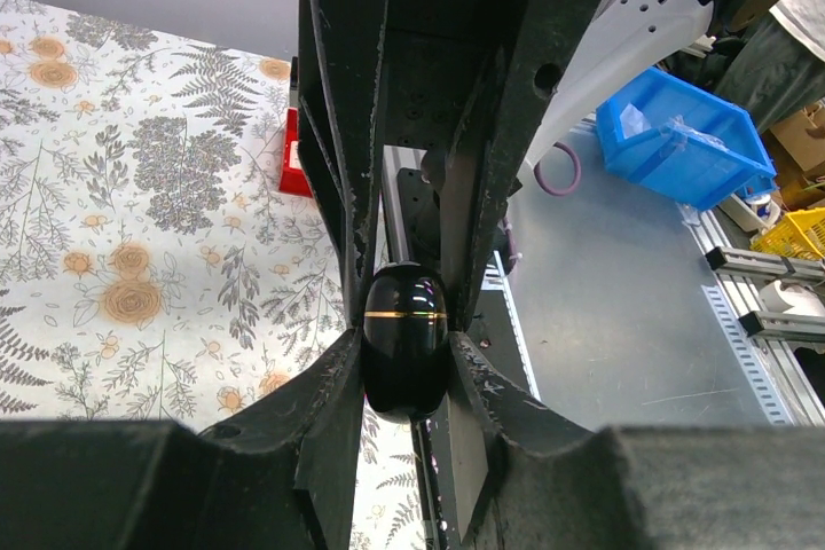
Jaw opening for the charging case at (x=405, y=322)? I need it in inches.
It measures about 0.9 in.
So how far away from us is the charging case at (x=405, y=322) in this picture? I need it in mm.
I'd say 123 mm.
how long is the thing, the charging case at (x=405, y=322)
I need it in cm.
I make the charging case at (x=405, y=322) about 4.1 cm.
